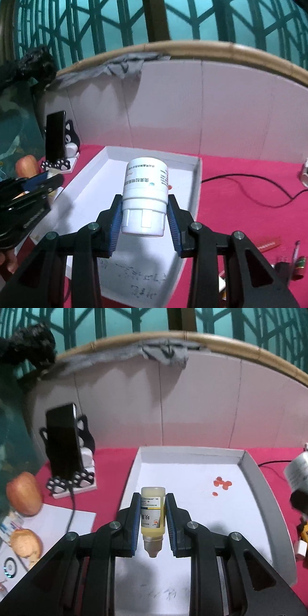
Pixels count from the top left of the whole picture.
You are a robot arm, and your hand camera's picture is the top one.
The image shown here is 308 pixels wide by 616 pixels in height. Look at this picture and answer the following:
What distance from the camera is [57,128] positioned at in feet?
1.161

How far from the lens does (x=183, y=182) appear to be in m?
0.313

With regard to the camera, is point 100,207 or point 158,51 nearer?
point 100,207

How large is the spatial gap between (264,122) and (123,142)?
0.416 metres

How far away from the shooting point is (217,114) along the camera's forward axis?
32.7 centimetres

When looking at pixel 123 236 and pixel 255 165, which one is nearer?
pixel 123 236

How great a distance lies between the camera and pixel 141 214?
0.093 metres

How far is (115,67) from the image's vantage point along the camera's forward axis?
310 mm

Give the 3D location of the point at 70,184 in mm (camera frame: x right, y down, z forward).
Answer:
(-180, 64, 273)

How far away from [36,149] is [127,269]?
0.513 metres

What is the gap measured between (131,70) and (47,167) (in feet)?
1.135

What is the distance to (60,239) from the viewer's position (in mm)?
62

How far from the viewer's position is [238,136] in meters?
0.341

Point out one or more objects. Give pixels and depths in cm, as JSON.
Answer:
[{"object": "white round plastic jar", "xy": [144, 198], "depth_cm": 9.8}]

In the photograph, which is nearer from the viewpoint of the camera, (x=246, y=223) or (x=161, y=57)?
(x=246, y=223)

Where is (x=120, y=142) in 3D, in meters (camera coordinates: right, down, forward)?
(-0.104, -0.036, 0.442)

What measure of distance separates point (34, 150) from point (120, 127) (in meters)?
0.348

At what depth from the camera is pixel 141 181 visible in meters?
0.105
